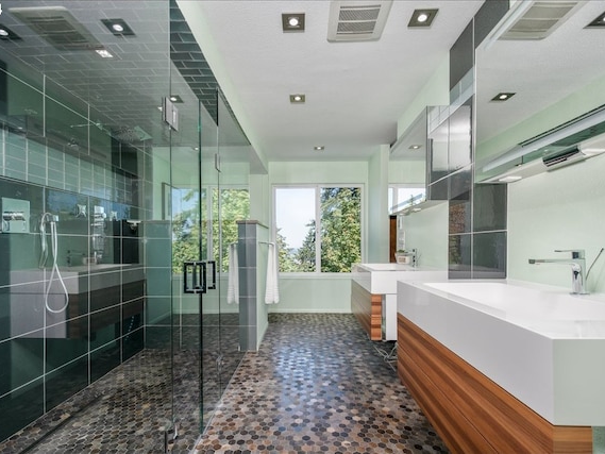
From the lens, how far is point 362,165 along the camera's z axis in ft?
18.3

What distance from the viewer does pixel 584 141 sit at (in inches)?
50.2

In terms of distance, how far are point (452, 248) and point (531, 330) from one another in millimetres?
1759

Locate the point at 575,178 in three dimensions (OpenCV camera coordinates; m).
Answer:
(1.23, -0.22, 1.53)

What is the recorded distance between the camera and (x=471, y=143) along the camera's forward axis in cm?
213

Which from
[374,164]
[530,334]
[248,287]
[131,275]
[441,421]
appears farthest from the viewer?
[374,164]

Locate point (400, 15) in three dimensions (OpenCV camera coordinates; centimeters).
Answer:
(59, -128, 203)

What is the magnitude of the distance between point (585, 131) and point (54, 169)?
9.03 feet

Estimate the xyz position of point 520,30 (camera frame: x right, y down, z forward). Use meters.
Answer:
(1.03, -0.93, 1.60)

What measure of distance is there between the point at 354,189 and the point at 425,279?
2.83 m

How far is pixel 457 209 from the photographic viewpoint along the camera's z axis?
2.47m

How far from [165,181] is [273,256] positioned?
2184 mm

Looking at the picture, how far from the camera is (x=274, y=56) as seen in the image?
2.49 metres

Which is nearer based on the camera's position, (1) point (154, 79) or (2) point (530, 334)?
(2) point (530, 334)

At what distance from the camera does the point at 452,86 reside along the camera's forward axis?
7.76 feet

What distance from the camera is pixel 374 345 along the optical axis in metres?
3.62

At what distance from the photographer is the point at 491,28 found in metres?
1.89

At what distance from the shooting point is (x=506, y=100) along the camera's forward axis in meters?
1.80

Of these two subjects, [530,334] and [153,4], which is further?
[153,4]

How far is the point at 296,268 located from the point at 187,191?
3.84 meters

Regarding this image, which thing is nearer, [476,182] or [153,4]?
[153,4]

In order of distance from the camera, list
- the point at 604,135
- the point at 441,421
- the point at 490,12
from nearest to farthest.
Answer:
the point at 604,135 → the point at 441,421 → the point at 490,12

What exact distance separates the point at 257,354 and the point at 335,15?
295cm
